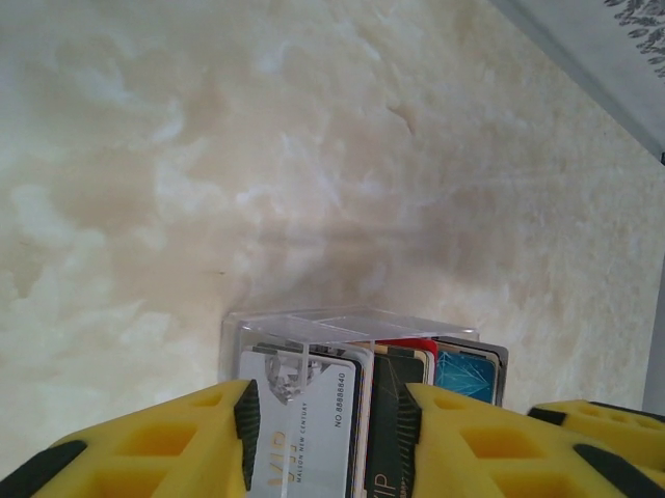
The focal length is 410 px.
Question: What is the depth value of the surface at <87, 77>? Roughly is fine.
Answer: Roughly 6 inches.

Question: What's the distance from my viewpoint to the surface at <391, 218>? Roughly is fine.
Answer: Roughly 10 inches.

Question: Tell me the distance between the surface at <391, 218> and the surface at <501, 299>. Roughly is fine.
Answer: Roughly 6 inches.

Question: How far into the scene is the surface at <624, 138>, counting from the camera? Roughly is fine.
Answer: Roughly 19 inches.

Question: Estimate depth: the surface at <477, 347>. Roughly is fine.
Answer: Roughly 8 inches.

